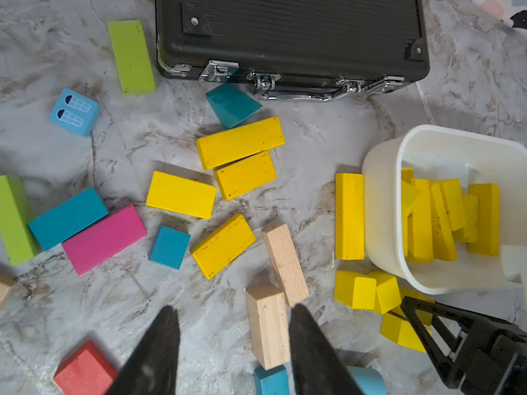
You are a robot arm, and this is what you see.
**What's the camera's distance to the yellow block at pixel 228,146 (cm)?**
The depth is 27.8 cm.

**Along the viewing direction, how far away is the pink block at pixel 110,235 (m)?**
The camera is 0.235 m from the pink block at pixel 110,235.

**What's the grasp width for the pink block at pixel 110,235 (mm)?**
Looks like 29 mm.

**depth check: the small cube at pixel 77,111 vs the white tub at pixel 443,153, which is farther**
The white tub is more distant.

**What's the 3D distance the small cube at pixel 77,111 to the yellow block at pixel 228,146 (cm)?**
I get 13.4 cm.

